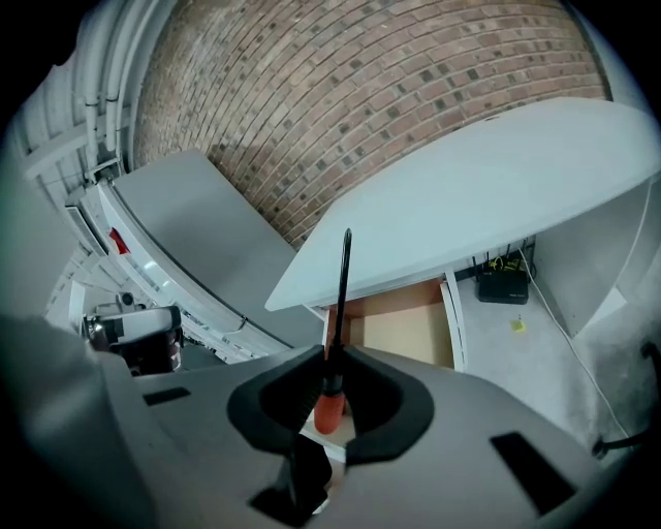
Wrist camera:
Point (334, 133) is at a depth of 523 millimeters.
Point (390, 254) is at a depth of 182 millimeters.
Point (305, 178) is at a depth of 682 millimeters.
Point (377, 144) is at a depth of 515 millimeters.
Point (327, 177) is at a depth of 657 millimeters.
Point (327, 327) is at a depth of 386 millimeters.
